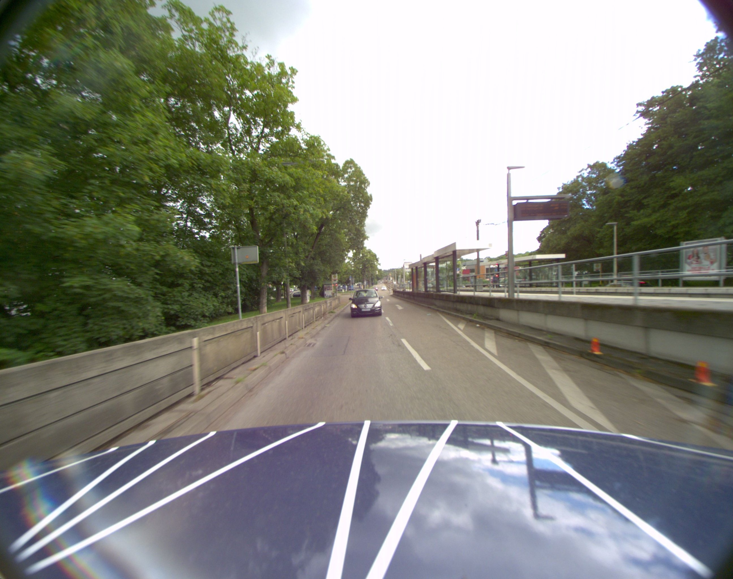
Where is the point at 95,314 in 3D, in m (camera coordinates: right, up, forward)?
(-6.00, -0.49, 5.67)

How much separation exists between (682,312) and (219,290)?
555 inches

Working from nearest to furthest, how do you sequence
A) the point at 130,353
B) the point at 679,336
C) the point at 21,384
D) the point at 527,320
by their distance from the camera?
the point at 679,336 → the point at 21,384 → the point at 130,353 → the point at 527,320

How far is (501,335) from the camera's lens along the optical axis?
787 centimetres

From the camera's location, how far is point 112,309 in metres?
4.95

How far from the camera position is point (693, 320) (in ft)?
12.7

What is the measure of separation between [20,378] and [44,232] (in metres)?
2.65

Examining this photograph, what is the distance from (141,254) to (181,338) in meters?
3.24

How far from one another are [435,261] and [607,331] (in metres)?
12.7

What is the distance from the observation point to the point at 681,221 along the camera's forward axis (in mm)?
18003

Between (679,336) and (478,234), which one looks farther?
(478,234)

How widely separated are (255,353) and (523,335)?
709cm

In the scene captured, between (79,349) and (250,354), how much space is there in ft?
10.9

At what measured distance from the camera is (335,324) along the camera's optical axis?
12830 millimetres

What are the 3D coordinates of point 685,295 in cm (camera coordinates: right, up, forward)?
(1337, -14, 1083)

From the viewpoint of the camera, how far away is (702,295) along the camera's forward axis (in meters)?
10.3

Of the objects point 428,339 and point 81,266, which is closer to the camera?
point 81,266

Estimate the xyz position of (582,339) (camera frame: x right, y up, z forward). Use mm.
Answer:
(4608, -1018, 5535)

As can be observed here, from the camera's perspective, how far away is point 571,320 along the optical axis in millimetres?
5661

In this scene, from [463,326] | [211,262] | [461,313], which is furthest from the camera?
[461,313]

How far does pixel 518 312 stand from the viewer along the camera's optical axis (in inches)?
303

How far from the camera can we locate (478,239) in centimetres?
2334

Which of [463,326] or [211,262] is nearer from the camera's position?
[463,326]
